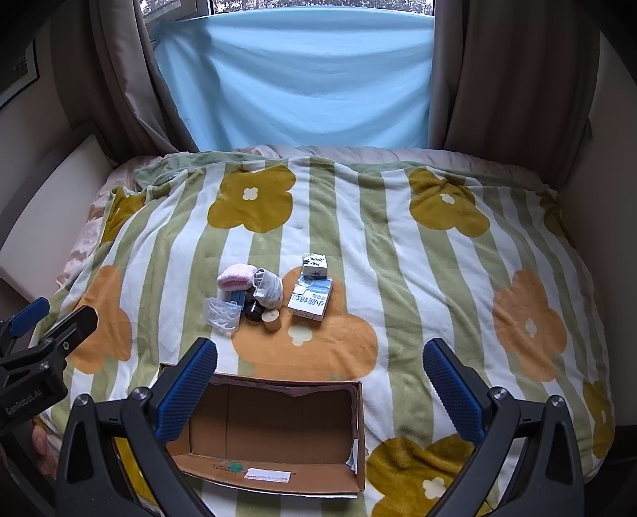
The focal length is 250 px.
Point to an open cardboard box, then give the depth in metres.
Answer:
[275, 469], 0.273 metres

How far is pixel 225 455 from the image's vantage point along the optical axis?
302 mm

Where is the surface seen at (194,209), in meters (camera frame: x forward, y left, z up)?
(0.613, 0.344, 0.165)

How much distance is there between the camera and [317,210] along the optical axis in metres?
0.59

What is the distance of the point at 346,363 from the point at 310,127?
34.47 inches

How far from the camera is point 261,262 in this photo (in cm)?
51.8

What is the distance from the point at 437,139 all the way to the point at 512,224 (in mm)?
441

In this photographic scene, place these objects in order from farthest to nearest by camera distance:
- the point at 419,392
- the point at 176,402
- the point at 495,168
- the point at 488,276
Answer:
the point at 495,168 > the point at 488,276 > the point at 419,392 > the point at 176,402

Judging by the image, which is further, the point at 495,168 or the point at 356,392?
the point at 495,168

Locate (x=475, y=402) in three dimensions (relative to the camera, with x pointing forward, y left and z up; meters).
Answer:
(0.060, -0.052, -0.044)

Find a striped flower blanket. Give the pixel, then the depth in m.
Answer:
(398, 278), 0.480 m

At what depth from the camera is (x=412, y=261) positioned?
50.3 cm

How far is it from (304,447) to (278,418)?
2.55 inches

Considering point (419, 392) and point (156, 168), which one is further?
point (156, 168)

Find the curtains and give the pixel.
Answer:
[498,80]

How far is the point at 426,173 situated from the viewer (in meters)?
0.62

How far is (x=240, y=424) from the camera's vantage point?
0.34 m

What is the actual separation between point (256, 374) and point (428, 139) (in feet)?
3.12

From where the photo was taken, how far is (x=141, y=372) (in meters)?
0.37

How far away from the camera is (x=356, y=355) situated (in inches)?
15.70
